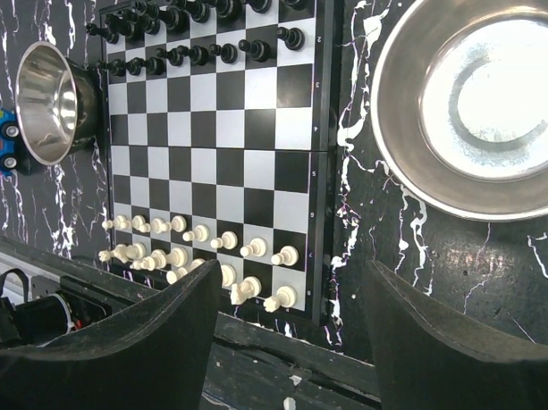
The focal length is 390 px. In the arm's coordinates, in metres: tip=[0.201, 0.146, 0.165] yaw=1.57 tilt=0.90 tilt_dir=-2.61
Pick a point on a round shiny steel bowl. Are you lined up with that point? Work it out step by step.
Round shiny steel bowl: pixel (522, 87)
Where the gripper would land, going straight down: (410, 224)
Offset right in the picture ≈ 0.065 m
Offset up in the picture ≈ 0.088 m
Picture right, in the arm's axes = (cos(yaw), sin(yaw)) = (cos(1.57), sin(1.57)) = (0.001, 1.000)
Picture up, in the arm's axes = (-sin(yaw), cos(yaw)) = (-1.000, 0.001)
Move = offset right × picture right + offset up × picture up = 0.065 × (0.001, 1.000) + 0.088 × (-1.000, 0.001) = (-0.088, 0.065) m
Target = tip + move = (0.201, 0.146) + (-0.088, 0.065) = (0.113, 0.211) m
Length of the move = √((-0.088)² + 0.065²) = 0.109 m
Lined up (within 0.02 m)? 0.109 ≥ 0.02, so no
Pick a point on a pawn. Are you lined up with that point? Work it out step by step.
Pawn: pixel (257, 48)
Where the gripper would land, going straight down: (410, 224)
Offset right in the picture ≈ -0.114 m
Offset up in the picture ≈ 0.133 m
Picture right, in the arm's axes = (cos(yaw), sin(yaw)) = (cos(1.57), sin(1.57)) = (0.001, 1.000)
Picture up, in the arm's axes = (-sin(yaw), cos(yaw)) = (-1.000, 0.001)
Move = offset right × picture right + offset up × picture up = -0.114 × (0.001, 1.000) + 0.133 × (-1.000, 0.001) = (-0.133, -0.114) m
Target = tip + move = (0.201, 0.146) + (-0.133, -0.114) = (0.068, 0.032) m
Length of the move = √((-0.133)² + (-0.114)²) = 0.175 m
Lined up (within 0.02 m)? 0.175 ≥ 0.02, so no
